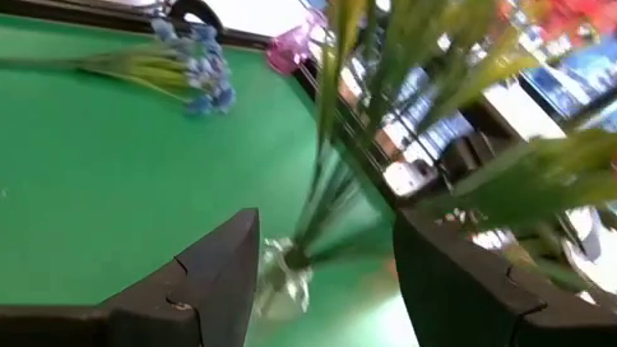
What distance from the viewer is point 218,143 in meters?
0.472

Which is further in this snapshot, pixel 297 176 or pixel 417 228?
pixel 297 176

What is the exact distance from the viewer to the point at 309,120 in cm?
64.7

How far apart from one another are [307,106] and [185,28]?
0.761 feet

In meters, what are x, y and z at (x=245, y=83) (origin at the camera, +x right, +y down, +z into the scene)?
(-0.093, -0.131, 0.594)

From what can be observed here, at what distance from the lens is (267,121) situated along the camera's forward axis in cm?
56.7

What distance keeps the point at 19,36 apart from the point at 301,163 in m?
0.349

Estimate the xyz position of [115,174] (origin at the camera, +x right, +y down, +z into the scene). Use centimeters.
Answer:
(-17.0, 0.1, 35.1)

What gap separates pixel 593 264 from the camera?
0.852 m

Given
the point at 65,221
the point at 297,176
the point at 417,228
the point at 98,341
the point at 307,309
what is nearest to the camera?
the point at 98,341

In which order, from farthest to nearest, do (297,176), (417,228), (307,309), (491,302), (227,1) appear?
(227,1), (297,176), (307,309), (417,228), (491,302)

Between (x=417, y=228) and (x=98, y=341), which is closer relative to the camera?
(x=98, y=341)

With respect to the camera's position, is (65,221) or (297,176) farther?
(297,176)

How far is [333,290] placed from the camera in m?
0.448

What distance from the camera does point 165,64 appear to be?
46.8 centimetres

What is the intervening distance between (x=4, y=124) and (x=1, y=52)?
0.087 m

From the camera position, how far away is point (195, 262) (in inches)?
2.91

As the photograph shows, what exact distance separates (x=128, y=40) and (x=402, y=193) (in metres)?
0.438

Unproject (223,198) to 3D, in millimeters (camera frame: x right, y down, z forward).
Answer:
(-88, 26, 423)

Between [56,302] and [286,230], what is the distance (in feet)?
0.791

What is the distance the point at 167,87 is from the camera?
18.38 inches

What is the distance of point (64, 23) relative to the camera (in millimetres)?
424

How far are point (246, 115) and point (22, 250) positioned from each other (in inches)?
12.88
